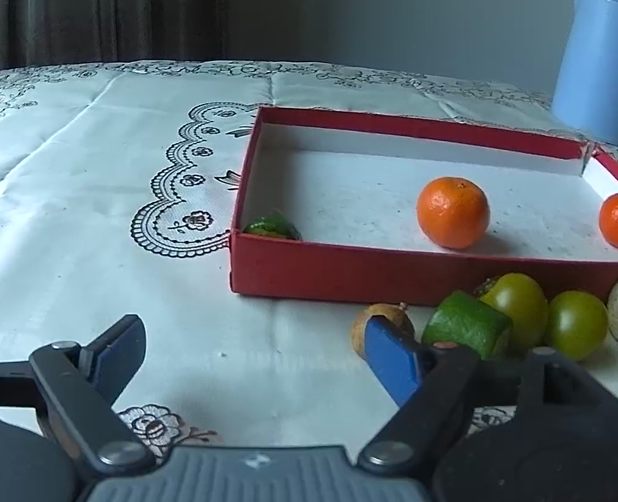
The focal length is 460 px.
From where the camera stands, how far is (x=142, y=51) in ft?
3.089

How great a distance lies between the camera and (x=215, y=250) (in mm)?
246

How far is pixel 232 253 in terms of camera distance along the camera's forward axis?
20.1cm

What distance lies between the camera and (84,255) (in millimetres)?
226

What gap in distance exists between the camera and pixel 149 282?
215mm

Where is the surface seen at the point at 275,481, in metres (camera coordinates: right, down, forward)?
(-0.004, 0.032, 0.058)

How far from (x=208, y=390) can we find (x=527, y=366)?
0.386 feet

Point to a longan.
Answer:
(358,334)

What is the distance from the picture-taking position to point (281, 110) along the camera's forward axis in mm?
347

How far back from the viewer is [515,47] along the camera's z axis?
3.523 feet

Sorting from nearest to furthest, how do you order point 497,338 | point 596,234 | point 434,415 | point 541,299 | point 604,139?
point 434,415 → point 497,338 → point 541,299 → point 596,234 → point 604,139

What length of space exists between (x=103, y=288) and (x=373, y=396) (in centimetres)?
13.5

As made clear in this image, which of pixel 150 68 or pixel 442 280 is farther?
pixel 150 68

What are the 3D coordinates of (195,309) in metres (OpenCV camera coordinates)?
(-0.051, 0.027, 0.204)

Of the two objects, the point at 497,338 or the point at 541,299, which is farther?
the point at 541,299

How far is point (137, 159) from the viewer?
0.329m

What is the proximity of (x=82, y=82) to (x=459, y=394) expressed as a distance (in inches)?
22.48

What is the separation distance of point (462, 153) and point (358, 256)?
21.8 centimetres
